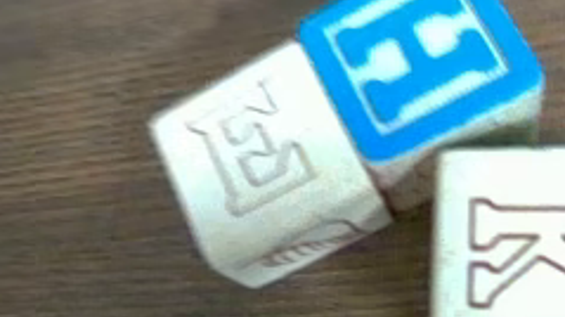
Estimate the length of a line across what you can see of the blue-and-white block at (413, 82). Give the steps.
Real size ~ 3.1 cm
Edge pixels: (344, 121), (515, 26)
Size in pixels = sqrt((515 - 344)**2 + (121 - 26)**2) = 196 px
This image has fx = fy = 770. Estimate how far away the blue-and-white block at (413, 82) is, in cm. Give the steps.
Distance from the camera = focal length * real size / size in pixels = 770 * 3.1 / 196 = 12.2 cm
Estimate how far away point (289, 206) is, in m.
0.13
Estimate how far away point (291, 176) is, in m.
0.13
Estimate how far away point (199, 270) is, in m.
0.17
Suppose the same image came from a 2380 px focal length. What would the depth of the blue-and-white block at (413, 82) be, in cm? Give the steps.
Distance from the camera = focal length * real size / size in pixels = 2380 * 3.1 / 196 = 37.6 cm
